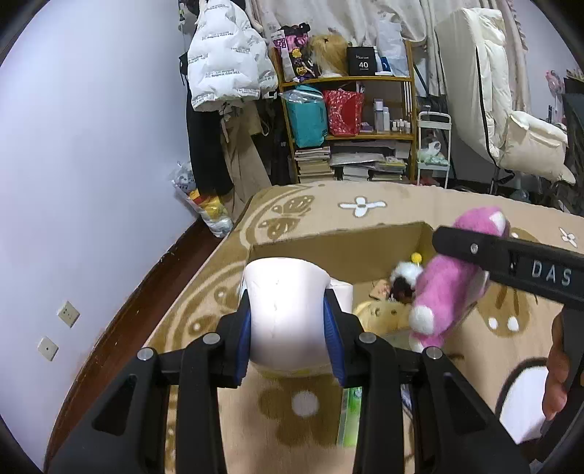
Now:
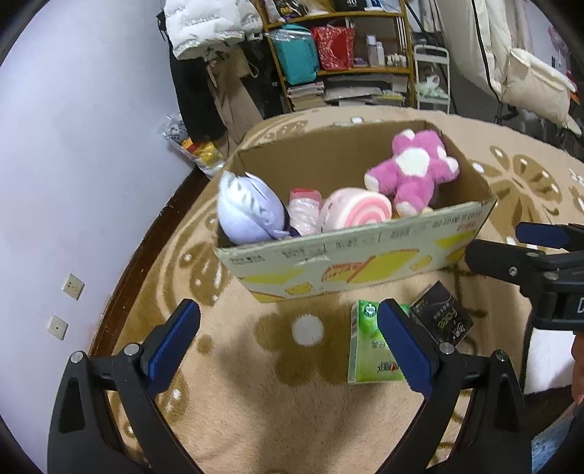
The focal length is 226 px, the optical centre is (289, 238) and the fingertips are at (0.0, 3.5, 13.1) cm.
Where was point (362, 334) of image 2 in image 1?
[351, 411]
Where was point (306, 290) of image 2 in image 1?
[306, 372]
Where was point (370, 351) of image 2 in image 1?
[356, 424]
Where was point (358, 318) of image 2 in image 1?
[348, 398]
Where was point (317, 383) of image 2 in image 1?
[310, 445]
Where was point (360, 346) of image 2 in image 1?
[348, 420]
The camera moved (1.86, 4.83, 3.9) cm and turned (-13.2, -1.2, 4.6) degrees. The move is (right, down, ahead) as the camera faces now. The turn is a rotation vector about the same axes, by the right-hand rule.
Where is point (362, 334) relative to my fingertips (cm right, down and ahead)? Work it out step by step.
Same point in image 1: (351, 411)
Lens distortion: too large to triangulate
Depth by eye ~ 17.1 cm
Right of the camera ~ 6.2 cm
Down from the camera ~ 8.2 cm
Offset = (right, down, depth) - fingertips = (6.2, 8.2, 17.1) - (0.0, 3.5, 13.1) = (6.2, 4.7, 4.0) cm
Would closing now pinch that exact spot? no
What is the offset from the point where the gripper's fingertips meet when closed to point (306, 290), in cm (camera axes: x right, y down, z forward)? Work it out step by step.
Same point in image 1: (306, 372)
Lens distortion: too large to triangulate
Depth by eye ~ 22.1 cm
Right of the camera = (x - centre x) * depth / focal length = (306 - 289) * 22.1 / 226 = 1.7 cm
Down from the camera = (y - centre y) * depth / focal length = (290 - 238) * 22.1 / 226 = 5.1 cm
Offset = (right, down, depth) - fingertips = (1.7, 5.1, 22.1) - (0.0, 3.5, 13.1) = (1.7, 1.6, 9.0) cm
Would closing now pinch that exact spot? no
